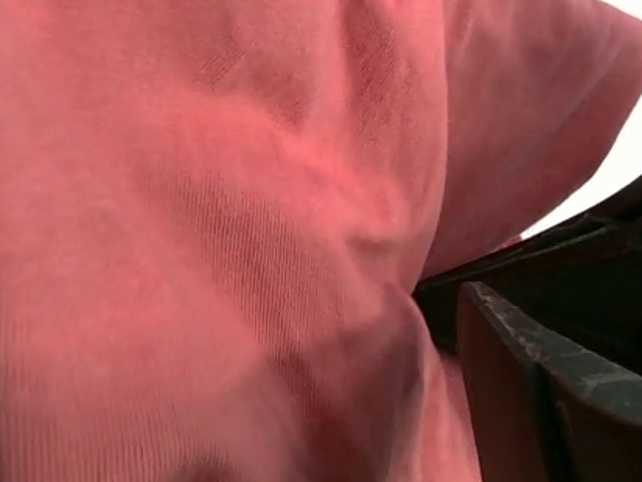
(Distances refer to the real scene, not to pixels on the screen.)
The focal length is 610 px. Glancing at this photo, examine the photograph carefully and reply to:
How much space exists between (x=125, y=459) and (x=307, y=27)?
0.08 metres

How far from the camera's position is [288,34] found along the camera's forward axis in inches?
4.28

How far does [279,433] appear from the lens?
10.5cm

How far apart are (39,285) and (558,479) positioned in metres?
0.07

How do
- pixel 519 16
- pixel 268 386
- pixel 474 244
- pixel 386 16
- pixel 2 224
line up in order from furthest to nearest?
1. pixel 474 244
2. pixel 519 16
3. pixel 386 16
4. pixel 268 386
5. pixel 2 224

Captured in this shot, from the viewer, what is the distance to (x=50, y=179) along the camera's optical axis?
0.08 metres

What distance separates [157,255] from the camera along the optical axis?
3.57 inches

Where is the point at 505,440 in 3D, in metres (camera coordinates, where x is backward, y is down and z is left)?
(-0.108, 0.035, -0.033)

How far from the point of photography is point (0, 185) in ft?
0.25

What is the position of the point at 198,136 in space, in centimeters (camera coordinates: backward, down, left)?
(-9.9, -1.7, 2.0)

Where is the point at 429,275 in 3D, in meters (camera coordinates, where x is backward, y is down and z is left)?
(-0.193, 0.011, -0.035)

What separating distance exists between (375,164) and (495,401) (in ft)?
0.18

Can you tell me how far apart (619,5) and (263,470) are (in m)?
0.40

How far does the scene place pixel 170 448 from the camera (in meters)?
0.08

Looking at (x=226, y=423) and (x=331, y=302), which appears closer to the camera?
(x=226, y=423)

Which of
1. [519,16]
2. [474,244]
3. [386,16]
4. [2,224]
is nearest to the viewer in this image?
[2,224]

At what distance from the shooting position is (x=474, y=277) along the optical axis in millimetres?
181

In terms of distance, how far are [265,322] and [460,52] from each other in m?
0.09

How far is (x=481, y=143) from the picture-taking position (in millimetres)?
174

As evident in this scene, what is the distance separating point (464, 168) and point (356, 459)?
0.299ft

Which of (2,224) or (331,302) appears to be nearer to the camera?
(2,224)

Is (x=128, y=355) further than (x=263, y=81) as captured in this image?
No

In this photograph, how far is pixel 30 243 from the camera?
7.6 cm
